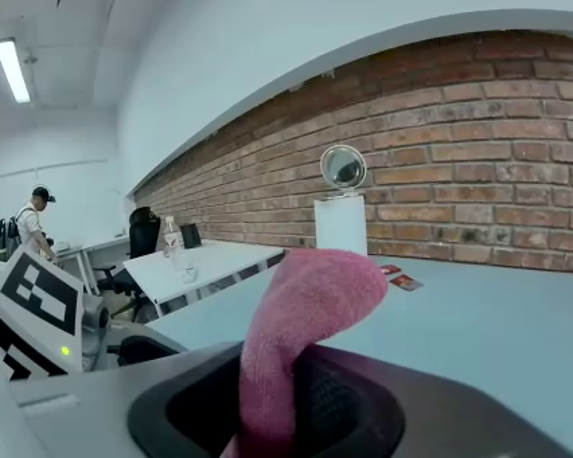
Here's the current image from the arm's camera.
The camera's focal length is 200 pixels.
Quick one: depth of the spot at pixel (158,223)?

About 181.2 centimeters.

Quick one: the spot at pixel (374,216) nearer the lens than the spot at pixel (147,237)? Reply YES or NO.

YES.

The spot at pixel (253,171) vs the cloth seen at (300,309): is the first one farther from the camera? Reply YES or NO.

YES.

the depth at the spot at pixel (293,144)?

About 83.9 centimeters.

